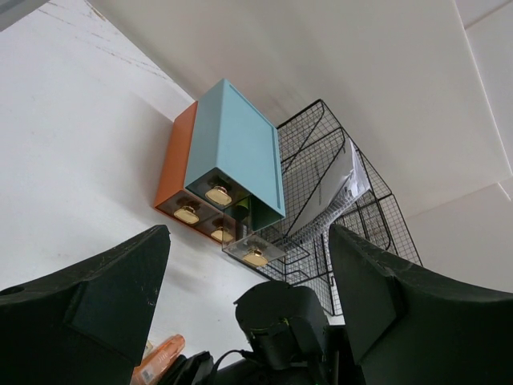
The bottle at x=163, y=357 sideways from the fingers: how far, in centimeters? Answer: Left: 11.4cm.
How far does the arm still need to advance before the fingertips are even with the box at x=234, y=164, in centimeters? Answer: 25.2cm.
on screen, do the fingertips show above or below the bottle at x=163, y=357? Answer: Above.
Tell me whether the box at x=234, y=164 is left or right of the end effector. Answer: Left.
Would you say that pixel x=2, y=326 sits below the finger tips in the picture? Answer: Yes.
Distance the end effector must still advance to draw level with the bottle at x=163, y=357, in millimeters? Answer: 9mm.
